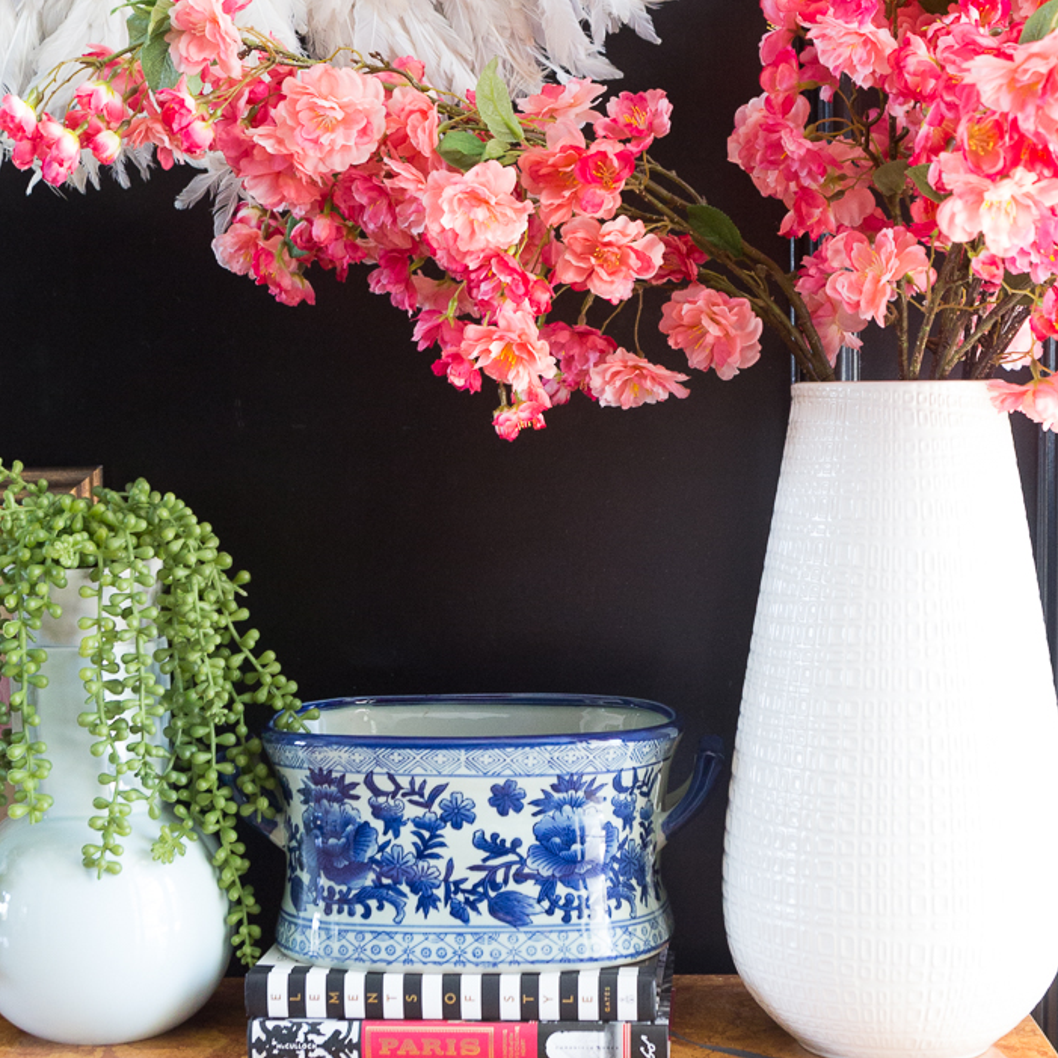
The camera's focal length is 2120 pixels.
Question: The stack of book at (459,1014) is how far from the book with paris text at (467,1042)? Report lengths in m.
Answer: About 0.015 metres apart.

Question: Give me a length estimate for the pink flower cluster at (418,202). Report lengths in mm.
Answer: Somewhere around 420 millimetres.

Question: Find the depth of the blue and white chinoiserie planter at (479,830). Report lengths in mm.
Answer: Somewhere near 1200 millimetres.

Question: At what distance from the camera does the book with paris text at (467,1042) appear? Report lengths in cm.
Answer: 117.6 centimetres.

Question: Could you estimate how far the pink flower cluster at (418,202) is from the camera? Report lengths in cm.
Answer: Looks like 113.9 centimetres.

